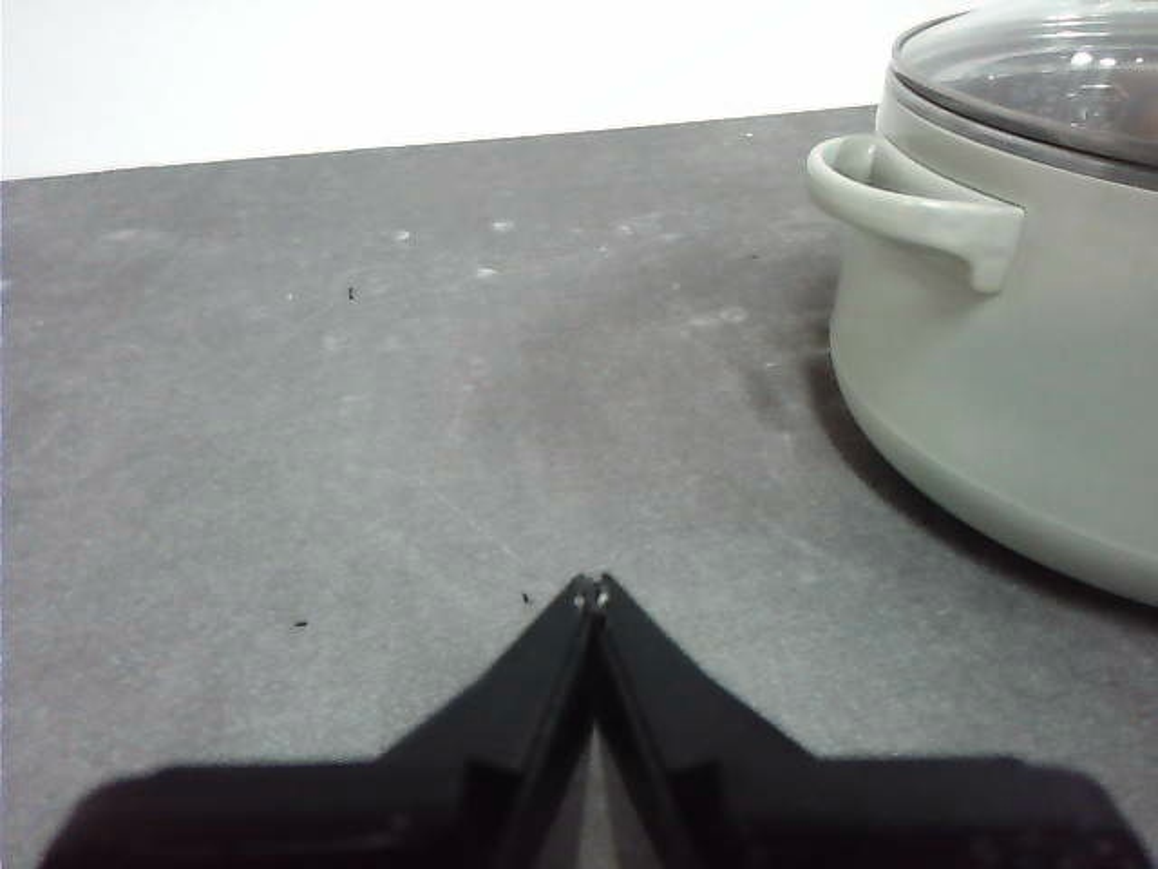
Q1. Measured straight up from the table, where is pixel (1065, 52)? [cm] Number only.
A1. 12.7

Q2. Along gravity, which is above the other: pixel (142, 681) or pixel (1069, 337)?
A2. pixel (1069, 337)

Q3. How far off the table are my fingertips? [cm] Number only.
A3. 10.3

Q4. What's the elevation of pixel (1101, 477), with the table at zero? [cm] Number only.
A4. 5.6

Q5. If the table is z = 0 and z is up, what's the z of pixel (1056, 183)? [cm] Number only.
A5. 12.8

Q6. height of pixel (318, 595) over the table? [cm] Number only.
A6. 0.0

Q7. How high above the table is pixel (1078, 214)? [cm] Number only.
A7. 12.2

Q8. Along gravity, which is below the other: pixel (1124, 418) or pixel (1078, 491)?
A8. pixel (1078, 491)

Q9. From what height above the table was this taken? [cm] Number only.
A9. 20.3

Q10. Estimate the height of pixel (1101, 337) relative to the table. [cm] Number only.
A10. 9.4

